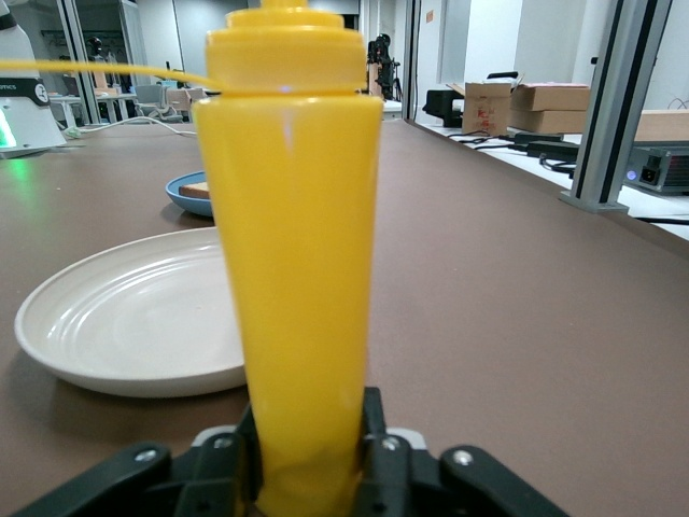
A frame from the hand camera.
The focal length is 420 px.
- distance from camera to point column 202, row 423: 18 centimeters.
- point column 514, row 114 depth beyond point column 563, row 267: 98 centimeters.
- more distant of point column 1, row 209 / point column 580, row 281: Point column 1, row 209.
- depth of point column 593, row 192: 48 centimeters.
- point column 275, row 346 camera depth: 10 centimeters.
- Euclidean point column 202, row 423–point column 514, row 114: 138 centimeters.
